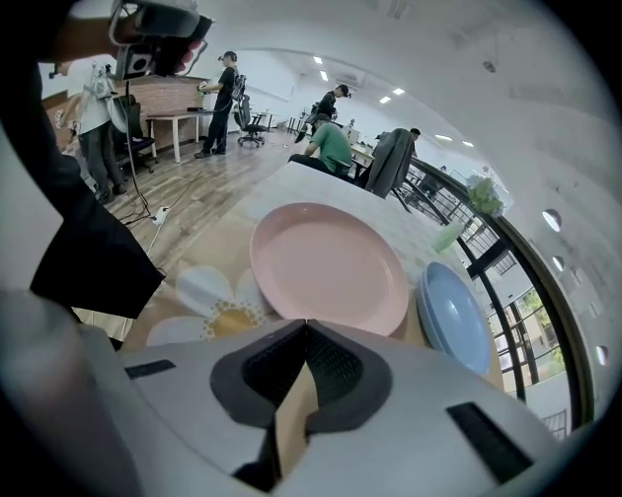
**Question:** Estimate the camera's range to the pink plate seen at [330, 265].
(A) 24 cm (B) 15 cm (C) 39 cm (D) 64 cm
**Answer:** (A)

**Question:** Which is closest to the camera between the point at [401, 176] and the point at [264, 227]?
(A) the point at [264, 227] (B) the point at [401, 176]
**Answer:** (A)

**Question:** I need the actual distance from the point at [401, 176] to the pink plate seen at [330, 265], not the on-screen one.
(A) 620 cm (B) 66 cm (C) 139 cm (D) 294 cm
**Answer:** (C)

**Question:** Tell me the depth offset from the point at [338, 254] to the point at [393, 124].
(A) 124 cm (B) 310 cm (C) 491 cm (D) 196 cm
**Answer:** (B)

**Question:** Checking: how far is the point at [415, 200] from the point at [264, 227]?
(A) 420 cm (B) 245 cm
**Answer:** (A)

